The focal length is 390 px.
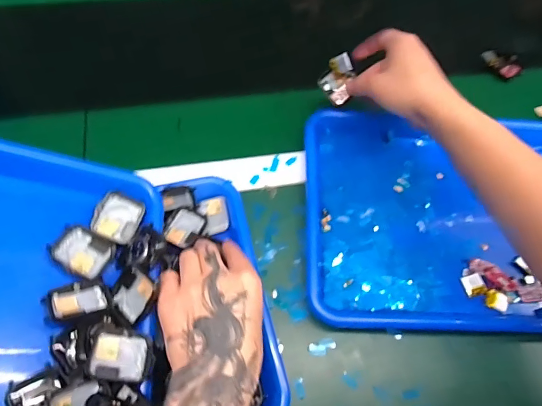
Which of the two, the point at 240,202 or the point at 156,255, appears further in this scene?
the point at 240,202

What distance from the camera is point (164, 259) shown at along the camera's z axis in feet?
1.25

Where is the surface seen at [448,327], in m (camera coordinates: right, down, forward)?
(0.176, 0.123, 0.383)

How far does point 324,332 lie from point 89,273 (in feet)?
0.72

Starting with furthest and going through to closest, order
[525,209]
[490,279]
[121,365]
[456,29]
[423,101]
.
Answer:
[456,29] > [490,279] > [423,101] > [525,209] > [121,365]

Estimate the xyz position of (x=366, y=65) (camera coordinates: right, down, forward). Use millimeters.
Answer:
(108, -157, 451)

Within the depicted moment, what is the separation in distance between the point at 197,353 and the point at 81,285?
4.57 inches

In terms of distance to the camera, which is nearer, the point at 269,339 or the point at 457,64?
the point at 269,339

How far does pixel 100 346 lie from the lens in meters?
0.29

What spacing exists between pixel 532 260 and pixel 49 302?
1.271 feet

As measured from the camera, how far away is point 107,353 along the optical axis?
291 millimetres

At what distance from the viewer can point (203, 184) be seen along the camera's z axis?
16.11 inches

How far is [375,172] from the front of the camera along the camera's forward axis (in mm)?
453

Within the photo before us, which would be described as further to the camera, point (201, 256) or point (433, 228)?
point (433, 228)

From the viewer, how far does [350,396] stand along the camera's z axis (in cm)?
35.6

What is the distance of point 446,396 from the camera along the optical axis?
0.36 metres

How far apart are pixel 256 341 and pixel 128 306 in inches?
4.38

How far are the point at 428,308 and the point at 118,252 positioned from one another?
301 millimetres

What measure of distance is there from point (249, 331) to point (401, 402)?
0.17m

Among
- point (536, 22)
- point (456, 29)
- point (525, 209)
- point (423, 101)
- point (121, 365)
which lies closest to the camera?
point (121, 365)

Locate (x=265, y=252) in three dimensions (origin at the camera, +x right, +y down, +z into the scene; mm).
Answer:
(-6, 52, 415)

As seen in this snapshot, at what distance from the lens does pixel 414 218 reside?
438mm

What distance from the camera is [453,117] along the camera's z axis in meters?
0.34
